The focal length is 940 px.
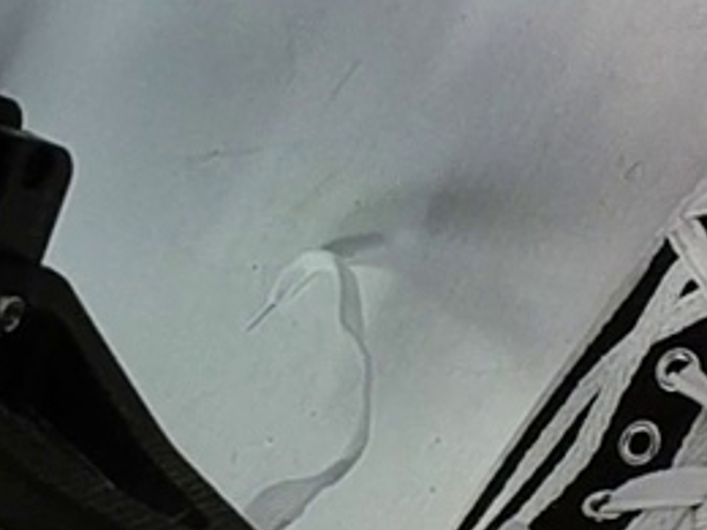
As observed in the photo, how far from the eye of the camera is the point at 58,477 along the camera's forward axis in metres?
0.11

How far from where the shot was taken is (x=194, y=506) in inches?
4.92

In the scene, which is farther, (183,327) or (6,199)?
(183,327)

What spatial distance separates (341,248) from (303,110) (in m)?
0.06

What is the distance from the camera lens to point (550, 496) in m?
0.17

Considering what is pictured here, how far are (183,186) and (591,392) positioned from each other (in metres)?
0.22

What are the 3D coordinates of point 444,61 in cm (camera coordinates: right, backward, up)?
(2.8, -28.2, 6.2)

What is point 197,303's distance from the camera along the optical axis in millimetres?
338

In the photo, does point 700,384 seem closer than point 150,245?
Yes

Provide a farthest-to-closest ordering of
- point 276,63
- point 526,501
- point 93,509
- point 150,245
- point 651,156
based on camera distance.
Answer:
point 150,245 > point 276,63 > point 651,156 > point 526,501 > point 93,509

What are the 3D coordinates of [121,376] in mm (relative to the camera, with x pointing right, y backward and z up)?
(-36, -143, -18)

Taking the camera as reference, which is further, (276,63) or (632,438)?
(276,63)

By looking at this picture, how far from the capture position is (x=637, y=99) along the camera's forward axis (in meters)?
0.23

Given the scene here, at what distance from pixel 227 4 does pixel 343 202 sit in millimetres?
117

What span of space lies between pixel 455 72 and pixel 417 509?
129 millimetres

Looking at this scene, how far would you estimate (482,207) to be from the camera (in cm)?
26.3

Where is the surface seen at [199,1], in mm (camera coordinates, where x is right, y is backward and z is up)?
(-64, -378, 110)

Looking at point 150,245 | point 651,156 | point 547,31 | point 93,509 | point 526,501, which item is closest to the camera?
point 93,509

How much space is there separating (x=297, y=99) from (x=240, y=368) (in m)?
0.10

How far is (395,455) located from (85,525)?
16.7 cm

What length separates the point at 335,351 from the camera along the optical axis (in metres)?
0.29

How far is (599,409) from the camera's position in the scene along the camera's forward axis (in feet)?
0.59

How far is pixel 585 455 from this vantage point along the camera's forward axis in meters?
0.18
